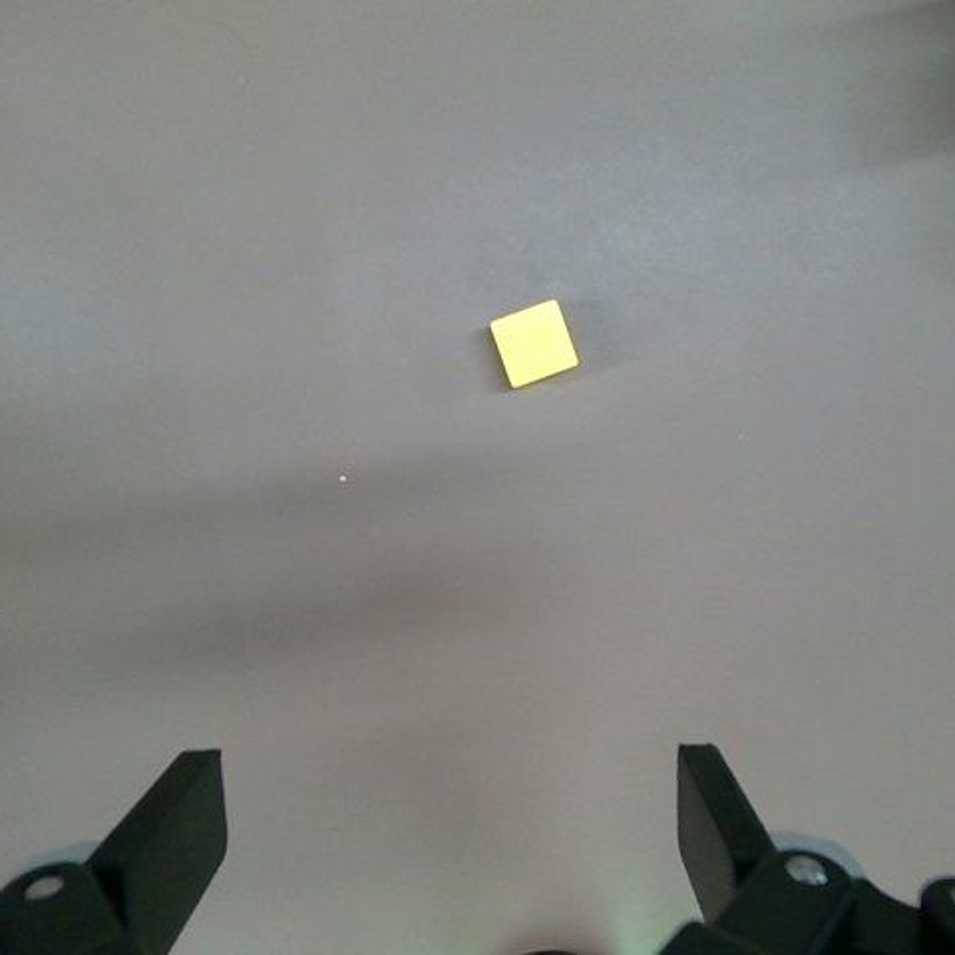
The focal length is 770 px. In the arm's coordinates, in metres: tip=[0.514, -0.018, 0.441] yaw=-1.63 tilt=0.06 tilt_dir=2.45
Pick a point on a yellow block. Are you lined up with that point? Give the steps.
Yellow block: at (534, 347)
Spot straight below the gripper: (503, 464)
Gap right in the image ≈ 0.024 m
Gap up in the image ≈ 0.089 m
Image right, in the arm's axes = (cos(yaw), sin(yaw)) = (cos(-1.63), sin(-1.63)) = (-0.059, -0.998)
Image up, in the arm's axes = (-sin(yaw), cos(yaw)) = (0.998, -0.059)
Move = gap right × image right + gap up × image up = 0.024 × (-0.059, -0.998) + 0.089 × (0.998, -0.059) = (0.087, -0.029) m
Target = tip + move = (0.514, -0.018) + (0.087, -0.029) = (0.601, -0.047) m
Length of the move = √(0.087² + (-0.029)²) = 0.092 m
Lined up (within 0.02 m)? 0.092 ≥ 0.02, so no
